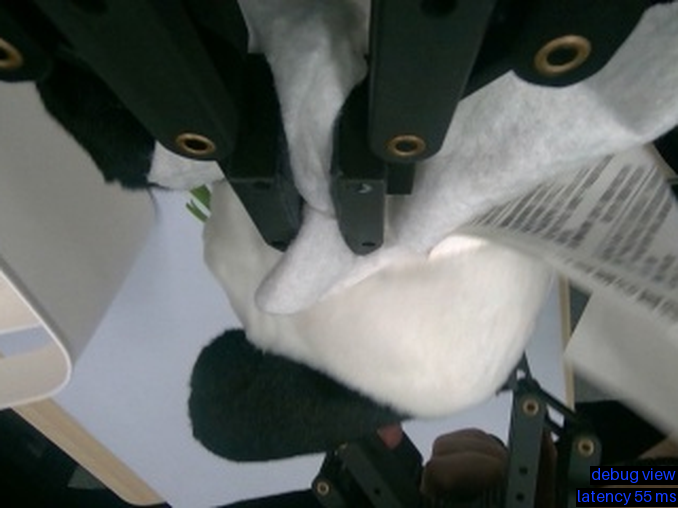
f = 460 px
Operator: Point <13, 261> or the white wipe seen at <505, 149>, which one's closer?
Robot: The white wipe seen at <505, 149>.
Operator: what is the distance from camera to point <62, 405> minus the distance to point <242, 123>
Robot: 0.416 meters.
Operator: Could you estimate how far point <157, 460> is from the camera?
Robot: 0.553 meters.
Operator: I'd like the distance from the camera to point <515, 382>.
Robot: 0.161 meters.
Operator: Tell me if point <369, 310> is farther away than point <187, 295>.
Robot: No.
